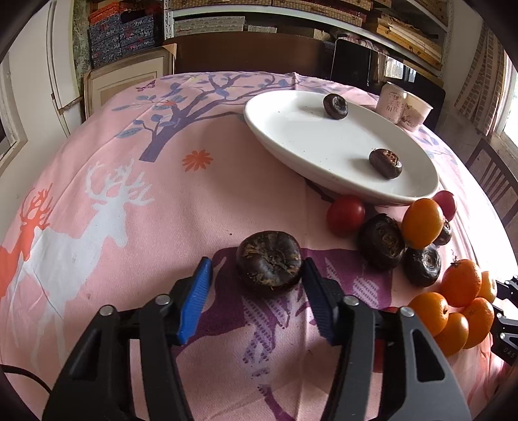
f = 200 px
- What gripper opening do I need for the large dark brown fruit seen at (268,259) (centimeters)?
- 3.7 centimeters
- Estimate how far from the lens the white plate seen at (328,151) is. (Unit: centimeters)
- 20.7 centimeters
